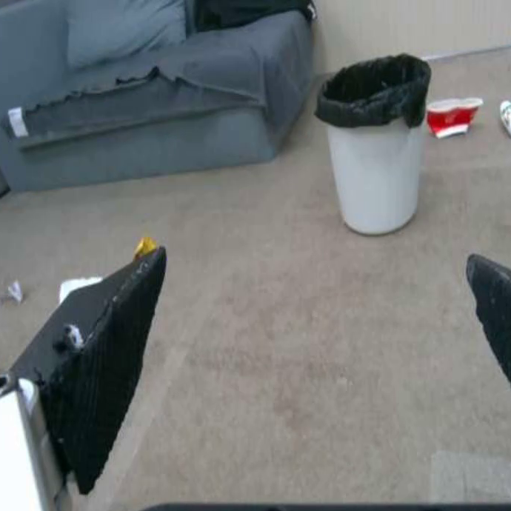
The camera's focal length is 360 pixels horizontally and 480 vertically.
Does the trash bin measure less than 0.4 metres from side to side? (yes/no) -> yes
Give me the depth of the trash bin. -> 0.73 metres
